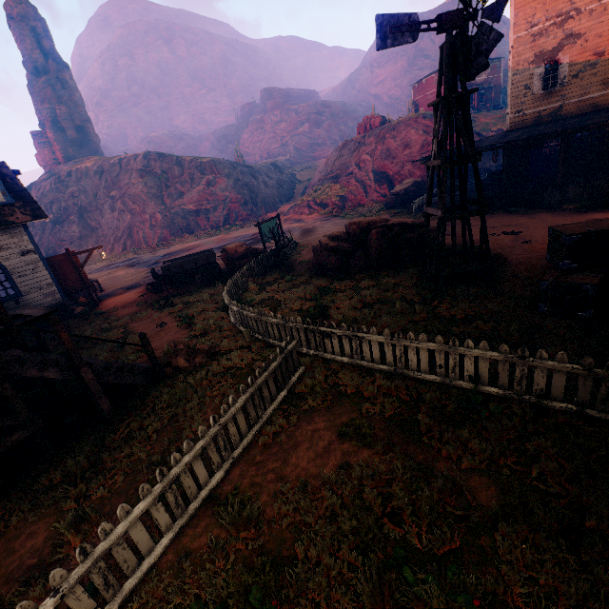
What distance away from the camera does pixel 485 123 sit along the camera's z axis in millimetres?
36875

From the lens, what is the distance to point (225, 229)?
4025cm

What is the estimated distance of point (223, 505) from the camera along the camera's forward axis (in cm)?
449

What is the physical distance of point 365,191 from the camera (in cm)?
3425

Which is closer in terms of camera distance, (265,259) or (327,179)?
(265,259)

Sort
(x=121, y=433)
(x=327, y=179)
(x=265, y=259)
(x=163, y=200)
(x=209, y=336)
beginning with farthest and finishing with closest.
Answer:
(x=163, y=200) → (x=327, y=179) → (x=265, y=259) → (x=209, y=336) → (x=121, y=433)

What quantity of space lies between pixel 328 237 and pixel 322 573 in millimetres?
11678

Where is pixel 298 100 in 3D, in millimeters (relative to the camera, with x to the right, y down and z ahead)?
(-1575, -51991, 77562)

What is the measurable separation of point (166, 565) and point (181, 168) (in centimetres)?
5109

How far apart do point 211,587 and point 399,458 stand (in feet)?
9.31

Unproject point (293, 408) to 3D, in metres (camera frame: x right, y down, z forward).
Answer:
(-0.22, 2.07, 6.05)

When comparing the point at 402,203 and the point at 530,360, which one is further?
the point at 402,203

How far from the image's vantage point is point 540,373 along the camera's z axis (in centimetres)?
475

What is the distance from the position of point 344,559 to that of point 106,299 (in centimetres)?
1954

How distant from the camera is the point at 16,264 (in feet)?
46.6

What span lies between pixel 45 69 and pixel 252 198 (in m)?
50.9

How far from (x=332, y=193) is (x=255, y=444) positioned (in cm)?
3376

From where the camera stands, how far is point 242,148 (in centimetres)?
7244

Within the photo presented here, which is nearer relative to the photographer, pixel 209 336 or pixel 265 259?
pixel 209 336

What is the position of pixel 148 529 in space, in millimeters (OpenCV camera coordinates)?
(-2165, 3132, 4238)

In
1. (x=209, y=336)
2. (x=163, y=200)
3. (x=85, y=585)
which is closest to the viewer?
(x=85, y=585)

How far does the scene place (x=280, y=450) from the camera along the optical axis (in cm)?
520

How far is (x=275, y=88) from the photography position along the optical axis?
76.1 metres
